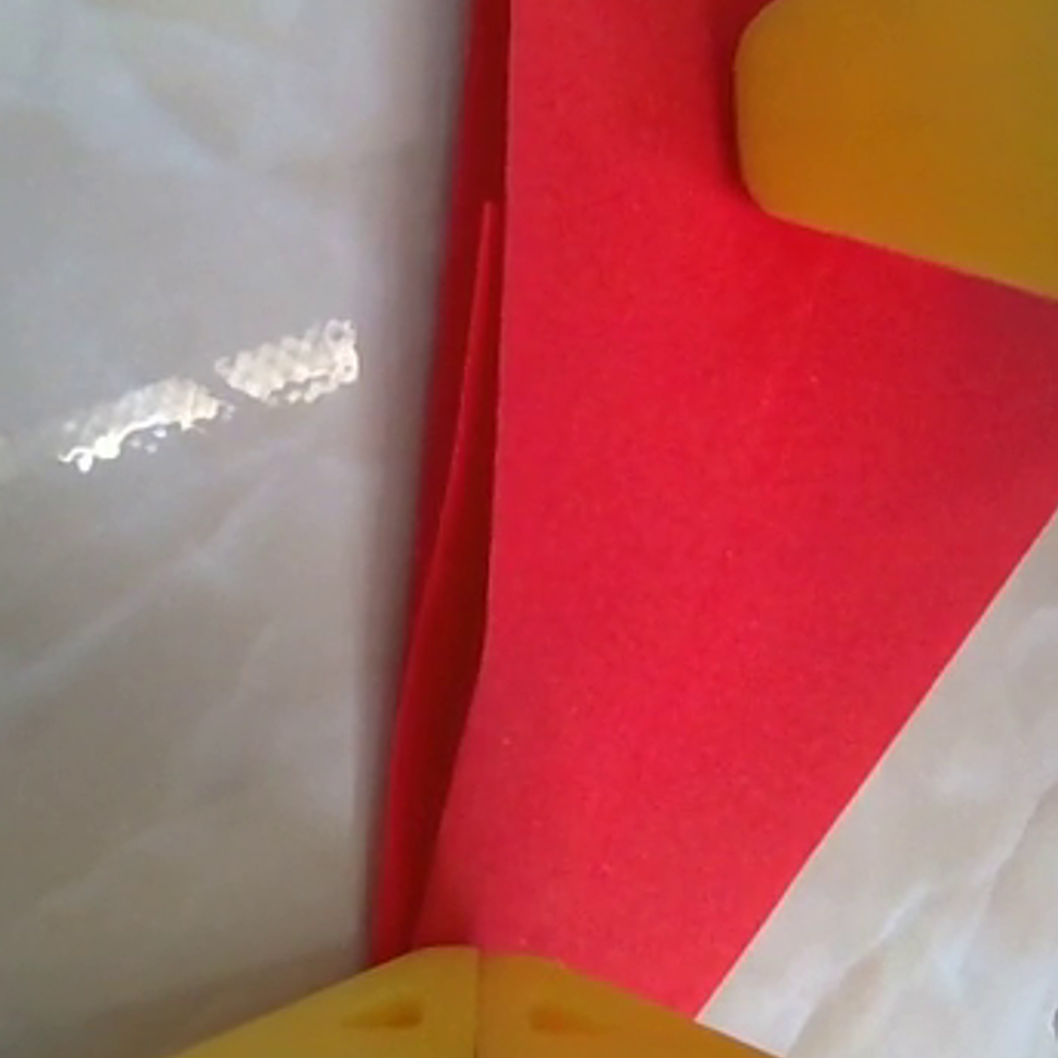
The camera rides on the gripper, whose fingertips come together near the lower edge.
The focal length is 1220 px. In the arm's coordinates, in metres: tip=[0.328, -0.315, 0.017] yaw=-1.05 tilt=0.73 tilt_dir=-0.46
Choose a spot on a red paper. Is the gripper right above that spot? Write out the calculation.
Red paper: at (736, 536)
Where the gripper would land: (459, 1003)
Offset right in the picture: about 0.028 m
Offset up in the picture: about 0.037 m
Picture right, in the arm's axes = (cos(yaw), sin(yaw)) = (cos(-1.05), sin(-1.05)) = (0.498, -0.867)
Picture up, in the arm's axes = (-sin(yaw), cos(yaw)) = (0.867, 0.498)
Move = offset right * picture right + offset up * picture up = 0.028 * (0.498, -0.867) + 0.037 * (0.867, 0.498) = (0.046, -0.006) m
Goal = tip + move = (0.328, -0.315) + (0.046, -0.006) = (0.374, -0.321) m
Length of the move = sqrt(0.046^2 + (-0.006)^2) = 0.046 m
Lined up (within 0.02 m)? 0.046 >= 0.02, so no
